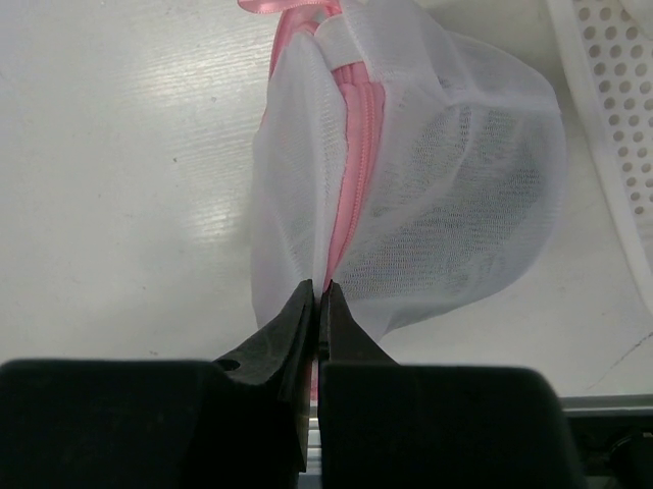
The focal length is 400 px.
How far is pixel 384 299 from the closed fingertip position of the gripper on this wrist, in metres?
0.030

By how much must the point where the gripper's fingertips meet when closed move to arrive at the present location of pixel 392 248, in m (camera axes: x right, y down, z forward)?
(0.028, -0.016, 0.008)

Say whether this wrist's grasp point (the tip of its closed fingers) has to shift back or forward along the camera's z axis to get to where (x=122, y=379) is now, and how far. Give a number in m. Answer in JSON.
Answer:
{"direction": "back", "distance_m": 0.116}

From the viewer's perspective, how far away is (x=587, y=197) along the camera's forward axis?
0.296m

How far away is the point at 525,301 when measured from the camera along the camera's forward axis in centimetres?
33.9

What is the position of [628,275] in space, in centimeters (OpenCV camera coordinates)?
(23.3, 2.6, 31.6)

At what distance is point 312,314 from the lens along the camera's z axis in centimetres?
11.4

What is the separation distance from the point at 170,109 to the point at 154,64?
3.4cm

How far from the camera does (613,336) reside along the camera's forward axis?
0.341 m

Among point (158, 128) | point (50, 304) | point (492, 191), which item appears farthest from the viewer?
point (50, 304)

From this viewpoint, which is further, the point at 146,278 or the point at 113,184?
the point at 146,278

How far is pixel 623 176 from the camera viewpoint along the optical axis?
28.2 centimetres

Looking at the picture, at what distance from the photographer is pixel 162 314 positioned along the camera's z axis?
409 millimetres

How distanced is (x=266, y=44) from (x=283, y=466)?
28.6cm

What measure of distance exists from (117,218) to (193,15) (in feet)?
0.628

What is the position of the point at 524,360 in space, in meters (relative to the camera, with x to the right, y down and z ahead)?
(0.174, 0.108, 0.364)

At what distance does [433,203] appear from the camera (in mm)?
162

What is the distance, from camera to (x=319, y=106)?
0.131 metres

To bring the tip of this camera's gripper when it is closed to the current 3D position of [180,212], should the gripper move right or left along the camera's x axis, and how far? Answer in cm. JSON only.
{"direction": "left", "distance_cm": 13.2}

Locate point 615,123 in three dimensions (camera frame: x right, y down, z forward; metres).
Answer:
(0.191, -0.081, 0.270)

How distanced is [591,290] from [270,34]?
0.321 m

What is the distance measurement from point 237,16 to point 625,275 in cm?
35.6

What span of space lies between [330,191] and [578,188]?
0.250 metres

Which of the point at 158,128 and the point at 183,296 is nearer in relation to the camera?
the point at 158,128

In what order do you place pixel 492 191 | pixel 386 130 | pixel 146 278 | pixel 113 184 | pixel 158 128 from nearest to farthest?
pixel 386 130 < pixel 492 191 < pixel 158 128 < pixel 113 184 < pixel 146 278

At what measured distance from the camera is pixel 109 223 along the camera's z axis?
37.3cm

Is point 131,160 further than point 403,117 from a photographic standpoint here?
Yes
